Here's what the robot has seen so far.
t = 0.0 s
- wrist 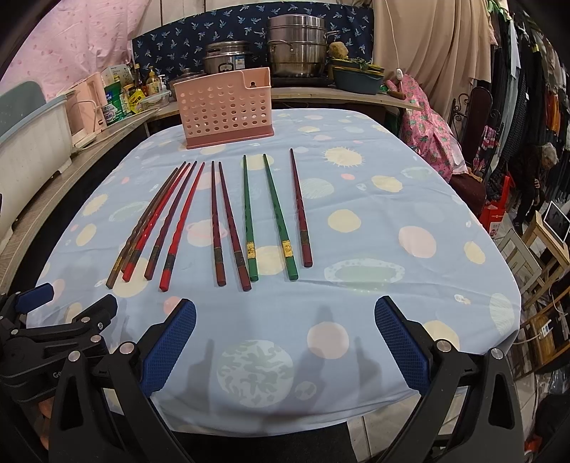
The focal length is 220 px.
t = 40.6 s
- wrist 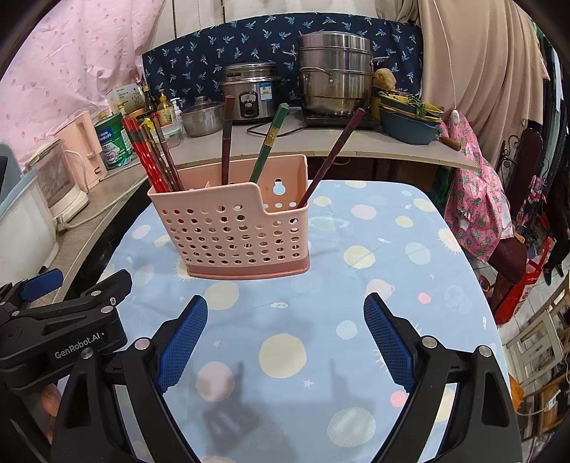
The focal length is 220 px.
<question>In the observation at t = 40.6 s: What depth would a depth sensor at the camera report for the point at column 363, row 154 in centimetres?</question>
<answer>roughly 54.6 cm</answer>
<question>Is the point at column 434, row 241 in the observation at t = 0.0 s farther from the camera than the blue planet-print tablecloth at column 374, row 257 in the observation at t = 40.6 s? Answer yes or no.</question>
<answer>no</answer>
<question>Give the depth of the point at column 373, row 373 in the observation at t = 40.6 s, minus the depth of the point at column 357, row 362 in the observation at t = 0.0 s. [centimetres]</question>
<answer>6.4 cm</answer>
